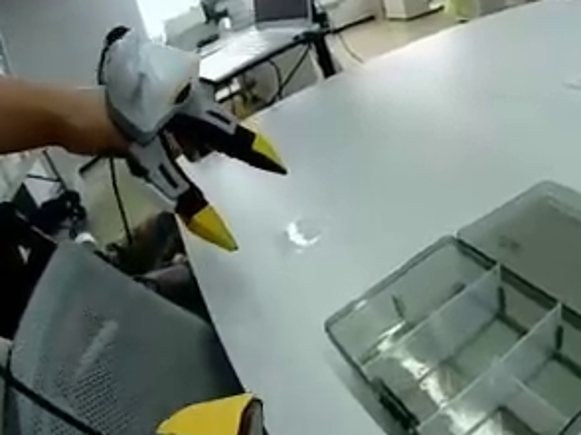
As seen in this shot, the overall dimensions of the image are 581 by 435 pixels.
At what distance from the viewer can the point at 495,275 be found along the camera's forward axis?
244mm

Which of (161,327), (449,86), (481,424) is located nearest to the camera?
(481,424)

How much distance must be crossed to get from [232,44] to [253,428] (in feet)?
3.87

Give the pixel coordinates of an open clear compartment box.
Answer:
(510, 335)

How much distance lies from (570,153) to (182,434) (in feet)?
1.48

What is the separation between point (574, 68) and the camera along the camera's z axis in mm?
539

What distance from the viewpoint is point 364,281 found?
1.171 ft

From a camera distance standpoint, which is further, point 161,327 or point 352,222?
point 352,222

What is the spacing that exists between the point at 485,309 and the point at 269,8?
0.98 meters

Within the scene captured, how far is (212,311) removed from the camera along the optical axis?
413 mm

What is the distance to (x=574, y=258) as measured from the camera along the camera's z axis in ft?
0.83

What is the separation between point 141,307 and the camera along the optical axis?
347 millimetres

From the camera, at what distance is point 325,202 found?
485mm

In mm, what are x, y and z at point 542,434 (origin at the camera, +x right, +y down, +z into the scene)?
(137, 131, 188)

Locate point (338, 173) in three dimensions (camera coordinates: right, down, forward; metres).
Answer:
(0.061, -0.056, 0.528)

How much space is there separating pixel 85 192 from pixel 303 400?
4.26 m

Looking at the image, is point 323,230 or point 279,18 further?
point 279,18

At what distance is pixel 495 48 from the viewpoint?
0.72m
